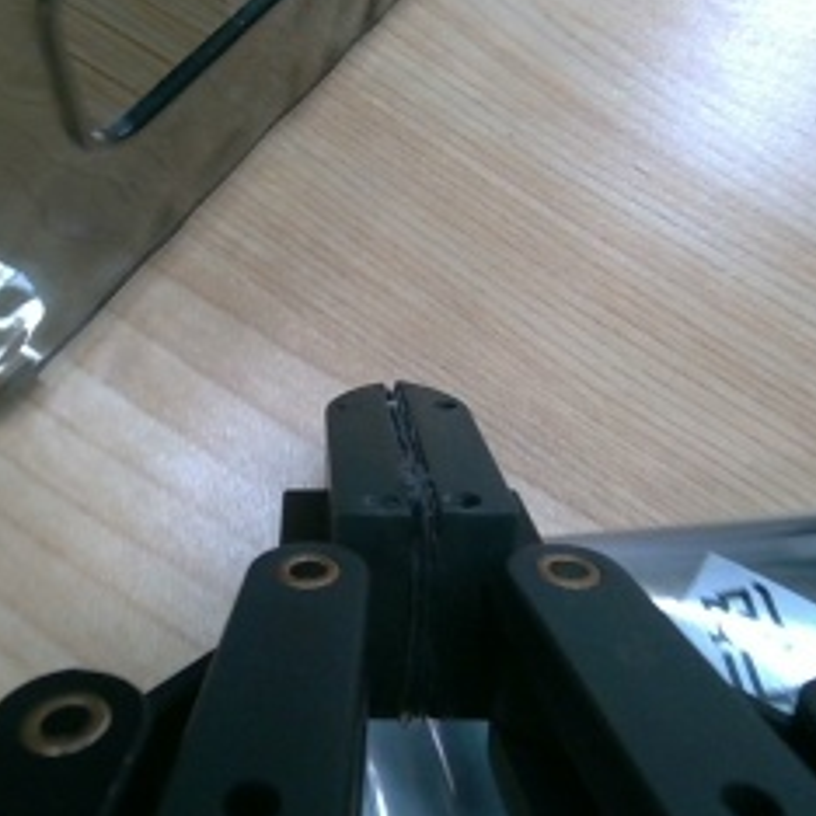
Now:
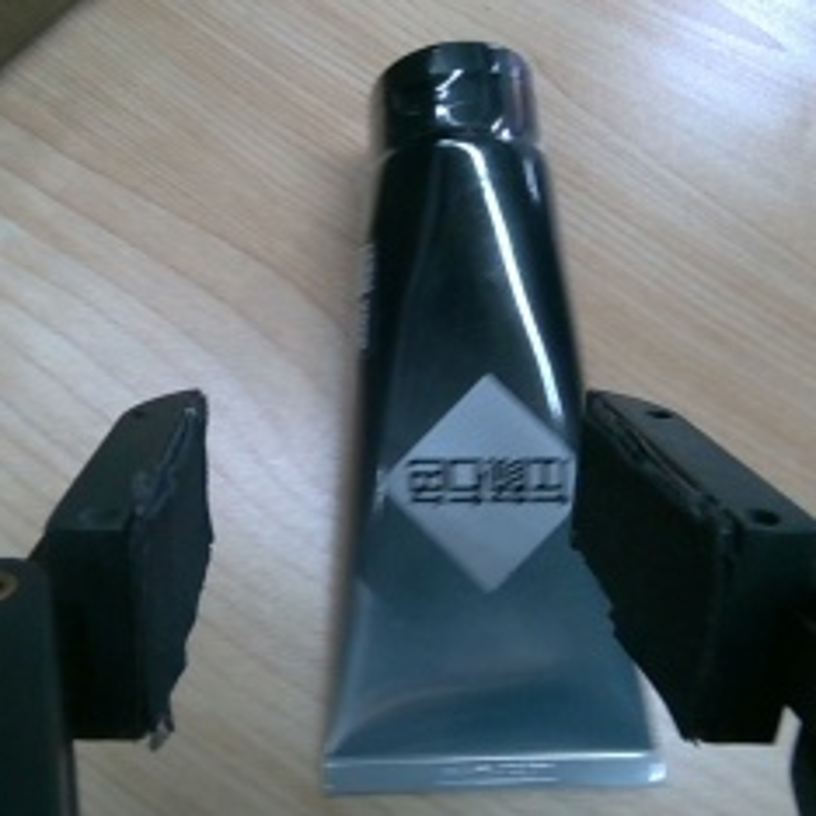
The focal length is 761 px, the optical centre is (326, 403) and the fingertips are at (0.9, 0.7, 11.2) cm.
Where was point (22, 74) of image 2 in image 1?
[214, 226]
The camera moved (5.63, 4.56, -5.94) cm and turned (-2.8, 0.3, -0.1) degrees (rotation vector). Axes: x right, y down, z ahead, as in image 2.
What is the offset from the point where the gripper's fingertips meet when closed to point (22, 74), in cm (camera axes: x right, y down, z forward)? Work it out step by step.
In image 1: (214, 226)
Lens distortion: small
Without the rotation = (214, 226) rotated by (2.8, -0.3, 0.1) degrees = (209, 186)
Disparity in x = 209 - 22 = 187 px
Pixels from centre = 209 - 326 = -117 px
Depth = (focal length × move right - pixels from centre × move ahead) / disparity = (761 × 5.63 - (-117) × (-5.94)) / 187 = (4284.43 - 694.98) / 187 = 3589.45 / 187 = 19.2 cm
Right of the camera = (x - centre x) × depth / focal length = (22 - 326) × 19.2 / 761 = -7.7 cm
Down from the camera = (y - centre y) × depth / focal length = (74 - 403) × 19.2 / 761 = -8.3 cm
From the fingertips = (right, down, depth) - fingertips = (-7.7, -8.3, 19.2) - (0.9, 0.7, 11.2) = (-8.6, -9.0, 8.0) cm
Between the fingers? no
